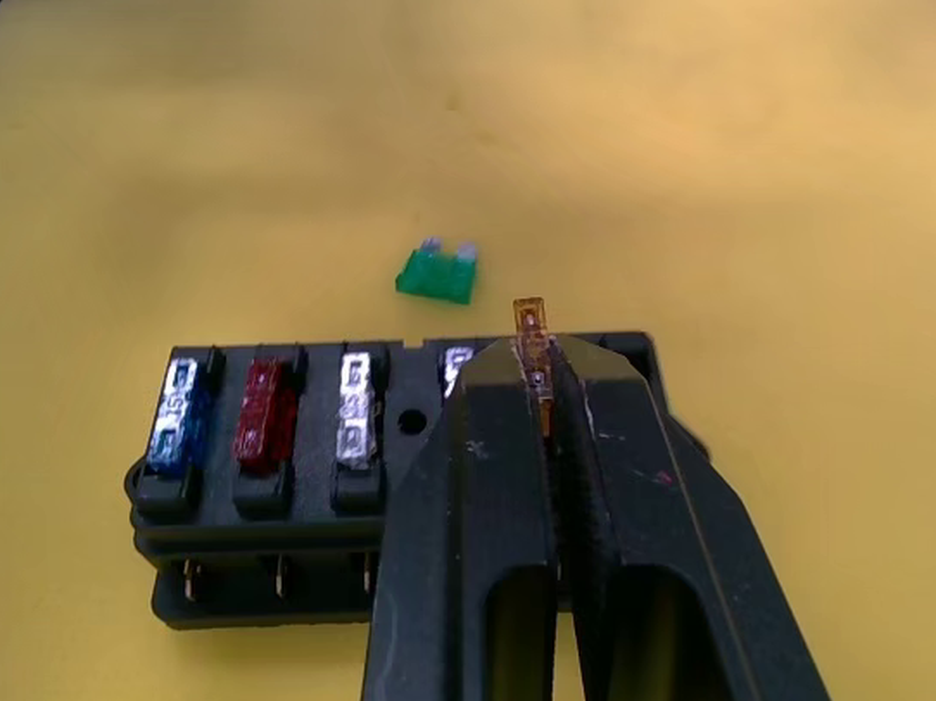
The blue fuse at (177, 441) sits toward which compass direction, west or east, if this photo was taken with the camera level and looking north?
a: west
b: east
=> a
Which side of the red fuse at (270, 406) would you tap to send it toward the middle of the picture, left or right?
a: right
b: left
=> b
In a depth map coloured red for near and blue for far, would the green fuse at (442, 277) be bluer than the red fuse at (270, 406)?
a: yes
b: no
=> a
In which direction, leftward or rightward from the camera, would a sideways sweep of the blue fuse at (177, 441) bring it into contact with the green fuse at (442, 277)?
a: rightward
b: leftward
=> a
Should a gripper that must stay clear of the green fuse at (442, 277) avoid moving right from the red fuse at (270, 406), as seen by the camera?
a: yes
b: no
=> a
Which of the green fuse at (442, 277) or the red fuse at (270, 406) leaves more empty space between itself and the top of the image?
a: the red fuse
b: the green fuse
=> a
